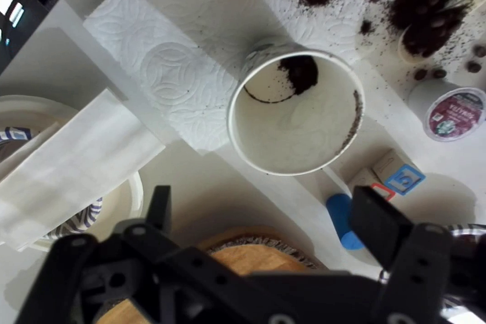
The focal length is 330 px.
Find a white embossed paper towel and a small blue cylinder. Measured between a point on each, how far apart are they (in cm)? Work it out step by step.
White embossed paper towel: at (172, 77), depth: about 31.9 cm
Small blue cylinder: at (341, 218), depth: about 35.7 cm
Difference in the image plane: about 22.7 cm
Depth difference = 35.7 - 31.9 = 3.8 cm
Straight-line distance = sqrt(difference in the image plane^2 + depth difference^2) = sqrt(22.7^2 + 3.8^2) = 23.0 cm
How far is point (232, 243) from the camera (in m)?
0.357
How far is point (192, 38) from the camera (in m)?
0.301
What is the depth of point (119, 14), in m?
0.293
